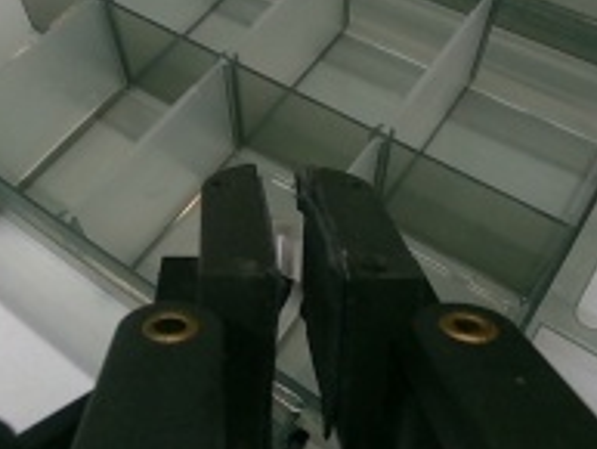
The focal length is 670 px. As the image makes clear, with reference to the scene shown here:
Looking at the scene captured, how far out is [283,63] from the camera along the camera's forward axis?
0.21 m

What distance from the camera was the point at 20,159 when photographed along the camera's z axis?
0.659 ft

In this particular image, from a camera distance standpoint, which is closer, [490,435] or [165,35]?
[490,435]

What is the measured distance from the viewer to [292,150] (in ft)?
0.65

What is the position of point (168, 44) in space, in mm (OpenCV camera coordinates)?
(-38, -53, 192)

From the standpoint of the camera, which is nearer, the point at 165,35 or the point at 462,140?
the point at 165,35

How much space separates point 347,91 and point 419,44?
0.104 feet

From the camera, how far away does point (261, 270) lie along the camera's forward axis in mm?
76

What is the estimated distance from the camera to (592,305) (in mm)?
164

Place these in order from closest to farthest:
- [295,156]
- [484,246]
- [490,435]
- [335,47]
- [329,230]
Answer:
1. [490,435]
2. [329,230]
3. [484,246]
4. [295,156]
5. [335,47]

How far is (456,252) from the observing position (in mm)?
190

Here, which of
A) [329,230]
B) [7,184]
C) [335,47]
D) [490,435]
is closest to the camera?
[490,435]

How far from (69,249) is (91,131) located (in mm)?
73

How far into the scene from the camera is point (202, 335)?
0.07 m

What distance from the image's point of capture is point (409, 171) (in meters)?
0.17

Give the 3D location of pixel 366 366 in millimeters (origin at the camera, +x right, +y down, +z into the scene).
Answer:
(7, 16, 78)

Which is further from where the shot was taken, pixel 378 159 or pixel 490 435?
pixel 378 159

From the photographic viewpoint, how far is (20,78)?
0.18 metres

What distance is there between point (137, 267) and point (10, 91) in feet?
0.20

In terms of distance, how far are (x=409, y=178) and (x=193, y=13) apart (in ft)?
0.37

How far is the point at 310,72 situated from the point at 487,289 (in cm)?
9.3

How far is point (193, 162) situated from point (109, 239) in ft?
0.11

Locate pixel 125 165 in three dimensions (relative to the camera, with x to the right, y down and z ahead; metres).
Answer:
(-0.043, -0.015, 0.162)
